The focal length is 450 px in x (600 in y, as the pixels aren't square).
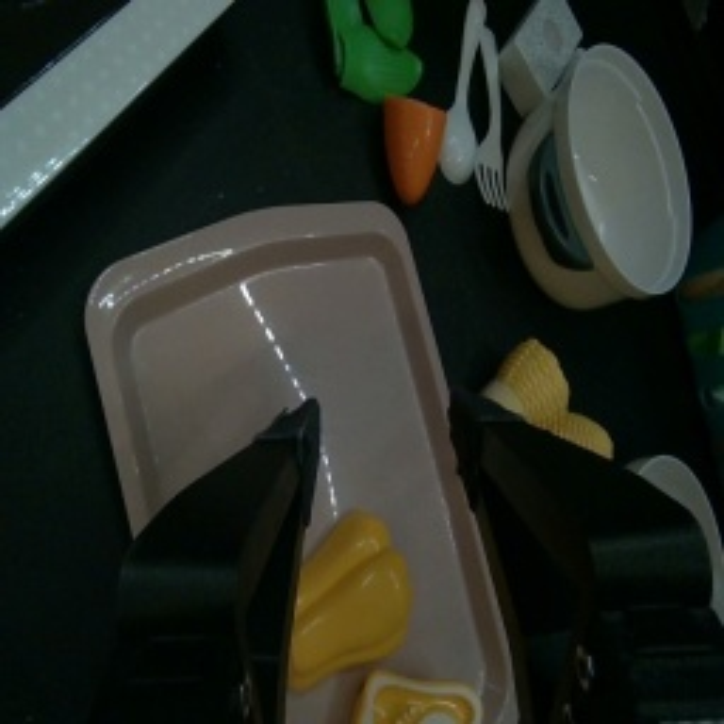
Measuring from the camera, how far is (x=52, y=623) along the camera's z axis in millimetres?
158

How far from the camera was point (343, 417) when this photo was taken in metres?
0.220

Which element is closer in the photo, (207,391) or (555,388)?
(207,391)

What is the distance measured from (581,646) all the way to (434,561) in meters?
0.160

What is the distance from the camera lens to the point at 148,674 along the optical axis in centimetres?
6.7

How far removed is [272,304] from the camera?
0.212m

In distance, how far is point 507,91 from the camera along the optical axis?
31.2cm

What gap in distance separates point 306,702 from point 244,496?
5.46 inches

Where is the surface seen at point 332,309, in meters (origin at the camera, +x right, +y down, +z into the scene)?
(-0.015, -0.020, 0.226)

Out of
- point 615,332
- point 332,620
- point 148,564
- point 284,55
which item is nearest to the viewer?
point 148,564

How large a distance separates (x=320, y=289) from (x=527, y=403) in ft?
0.396

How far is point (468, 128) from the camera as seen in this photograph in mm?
276

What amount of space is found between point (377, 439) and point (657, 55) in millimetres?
419

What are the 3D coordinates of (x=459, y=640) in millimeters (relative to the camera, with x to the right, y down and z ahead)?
(51, 109, 231)

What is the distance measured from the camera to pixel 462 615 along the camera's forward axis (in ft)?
0.768

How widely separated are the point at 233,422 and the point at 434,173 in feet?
0.540

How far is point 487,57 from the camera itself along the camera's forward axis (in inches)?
11.92

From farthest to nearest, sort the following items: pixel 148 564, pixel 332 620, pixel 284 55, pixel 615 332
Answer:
pixel 615 332 → pixel 284 55 → pixel 332 620 → pixel 148 564

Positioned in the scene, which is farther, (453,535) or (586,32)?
(586,32)

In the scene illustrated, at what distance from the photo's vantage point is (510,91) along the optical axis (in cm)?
31.0

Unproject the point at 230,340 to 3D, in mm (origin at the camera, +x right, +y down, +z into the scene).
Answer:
(-59, -8, 201)

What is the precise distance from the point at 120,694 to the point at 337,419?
156mm
